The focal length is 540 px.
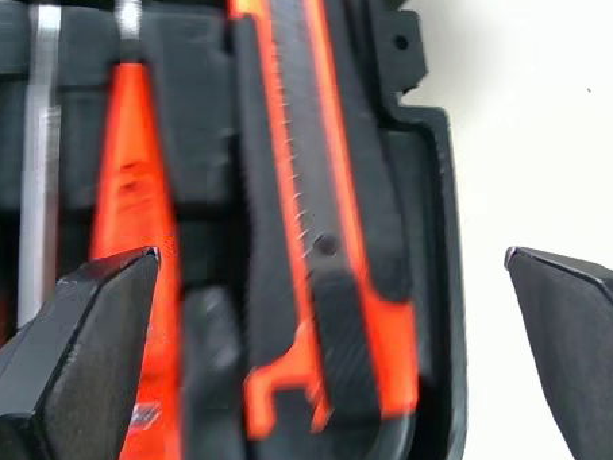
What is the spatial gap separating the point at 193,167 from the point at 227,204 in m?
0.012

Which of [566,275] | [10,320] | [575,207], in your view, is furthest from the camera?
[575,207]

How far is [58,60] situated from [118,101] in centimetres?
1.7

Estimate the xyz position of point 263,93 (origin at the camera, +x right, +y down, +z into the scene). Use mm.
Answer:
(-10, -33, 130)

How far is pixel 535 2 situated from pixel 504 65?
3.0 centimetres

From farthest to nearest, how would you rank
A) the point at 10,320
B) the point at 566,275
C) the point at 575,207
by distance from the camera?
the point at 575,207 → the point at 10,320 → the point at 566,275

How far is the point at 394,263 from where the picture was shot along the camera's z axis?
12.4 centimetres

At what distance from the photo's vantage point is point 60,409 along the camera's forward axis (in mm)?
61

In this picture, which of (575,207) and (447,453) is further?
(575,207)

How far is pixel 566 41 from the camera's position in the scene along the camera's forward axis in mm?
189

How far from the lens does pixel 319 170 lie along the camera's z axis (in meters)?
0.127

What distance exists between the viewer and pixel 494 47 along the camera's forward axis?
181 mm

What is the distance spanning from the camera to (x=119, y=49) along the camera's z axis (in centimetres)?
12.9

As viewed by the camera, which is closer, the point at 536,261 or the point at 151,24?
the point at 536,261

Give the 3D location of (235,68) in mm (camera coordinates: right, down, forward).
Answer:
(-18, -41, 134)

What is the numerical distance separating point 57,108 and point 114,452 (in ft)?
0.270

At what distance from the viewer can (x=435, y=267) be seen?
13.2 centimetres

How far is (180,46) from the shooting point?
131 mm

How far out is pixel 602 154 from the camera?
18.2 cm

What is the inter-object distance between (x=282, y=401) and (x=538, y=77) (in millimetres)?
139

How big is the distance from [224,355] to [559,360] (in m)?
0.069

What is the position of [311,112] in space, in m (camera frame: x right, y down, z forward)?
(0.001, -0.028, 0.130)
